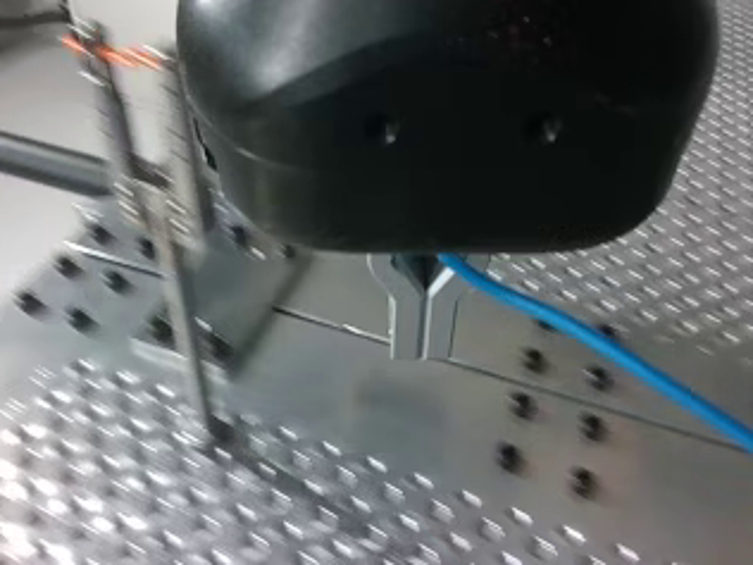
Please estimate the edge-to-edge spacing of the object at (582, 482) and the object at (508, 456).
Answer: 1.9 cm
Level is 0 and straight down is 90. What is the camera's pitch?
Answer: 41°
